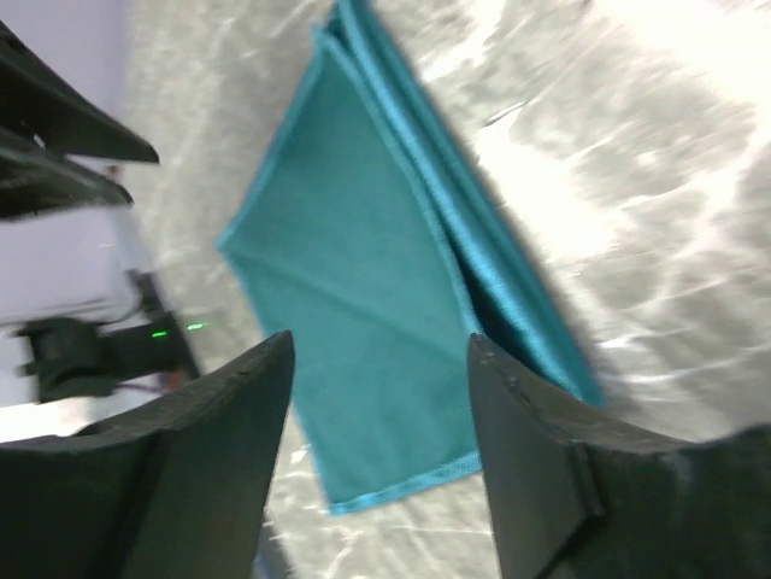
Tell me the gap between the fingertips and the cloth at (x=368, y=244). No need to be exact. Say it as you would aloud.

One hundred thirty-three millimetres

